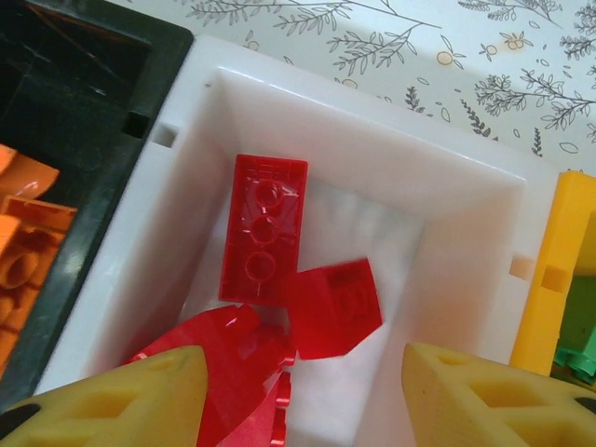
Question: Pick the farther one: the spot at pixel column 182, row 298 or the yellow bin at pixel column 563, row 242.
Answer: The spot at pixel column 182, row 298

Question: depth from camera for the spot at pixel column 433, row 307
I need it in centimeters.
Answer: Roughly 14 centimeters

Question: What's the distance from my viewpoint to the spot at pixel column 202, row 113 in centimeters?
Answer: Roughly 11 centimeters

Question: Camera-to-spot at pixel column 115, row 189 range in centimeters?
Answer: Roughly 10 centimeters

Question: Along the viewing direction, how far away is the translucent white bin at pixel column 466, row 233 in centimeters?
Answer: Roughly 14 centimeters

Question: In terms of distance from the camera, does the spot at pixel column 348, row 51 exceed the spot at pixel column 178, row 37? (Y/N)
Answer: Y

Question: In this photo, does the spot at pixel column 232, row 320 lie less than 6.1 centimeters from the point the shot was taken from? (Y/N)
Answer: N

